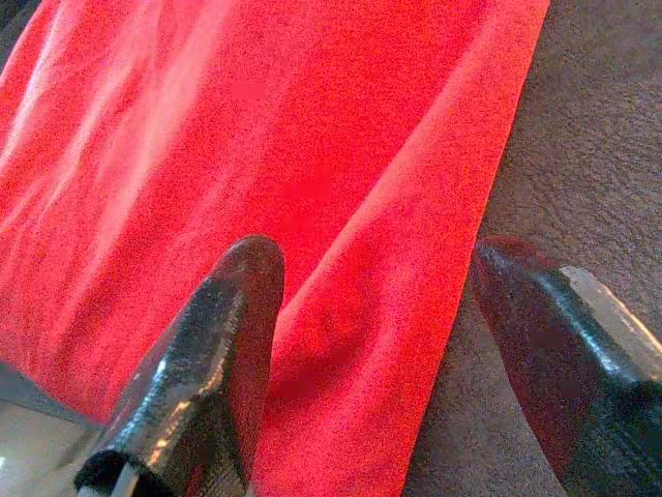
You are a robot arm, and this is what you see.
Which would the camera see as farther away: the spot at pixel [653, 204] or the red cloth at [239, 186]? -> red cloth at [239, 186]
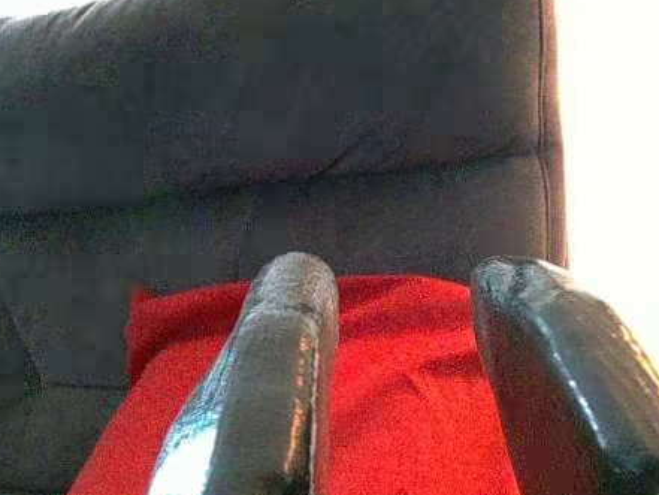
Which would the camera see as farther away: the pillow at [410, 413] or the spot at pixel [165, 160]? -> spot at pixel [165, 160]
